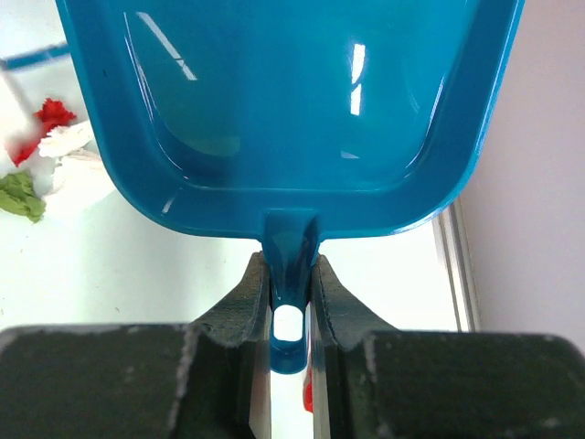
> If I'm looking through this camera, how far away is the point at (30, 322)?
The point at (30, 322) sits about 370 mm away.
> 880 mm: is the point at (466, 231) farther than that from the camera? Return a boolean.
False
> am i right that the point at (254, 29) is further from camera than the point at (98, 261)
Return a boolean.
False
> Need depth of the point at (366, 298) from the camera.
Around 427 mm.
> Can you tell how far the point at (300, 175) is from the camera?
I'd estimate 133 mm.
> depth from camera for the point at (79, 197)
395 mm from the camera.
